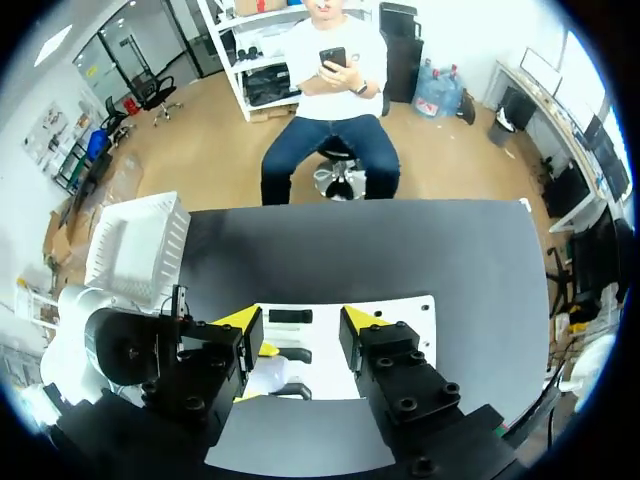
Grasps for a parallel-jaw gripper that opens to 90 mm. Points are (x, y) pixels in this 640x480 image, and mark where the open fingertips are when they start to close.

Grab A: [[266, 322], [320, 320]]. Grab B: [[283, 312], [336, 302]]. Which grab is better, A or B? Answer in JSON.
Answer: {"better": "A", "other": "finger_hits_object"}

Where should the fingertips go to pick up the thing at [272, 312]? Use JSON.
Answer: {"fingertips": [[292, 304], [292, 328]]}

